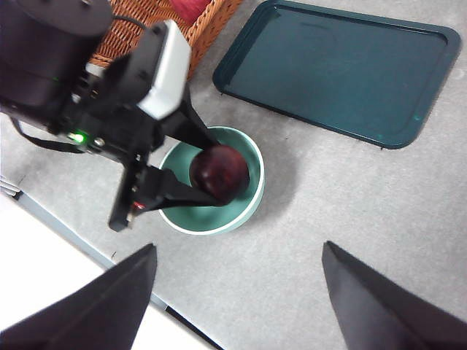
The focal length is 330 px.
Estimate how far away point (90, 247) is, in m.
0.416
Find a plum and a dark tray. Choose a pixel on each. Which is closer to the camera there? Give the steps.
Plum: at (220, 173), depth ~ 30.2 cm
Dark tray: at (359, 76), depth ~ 38.6 cm
Depths: 30.2 < 38.6
Closer to the camera: plum
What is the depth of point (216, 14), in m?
0.457
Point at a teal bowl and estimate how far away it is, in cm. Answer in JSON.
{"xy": [192, 220], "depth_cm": 35.1}
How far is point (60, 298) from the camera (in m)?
0.398
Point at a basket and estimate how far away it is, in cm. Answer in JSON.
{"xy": [122, 36], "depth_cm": 52.9}
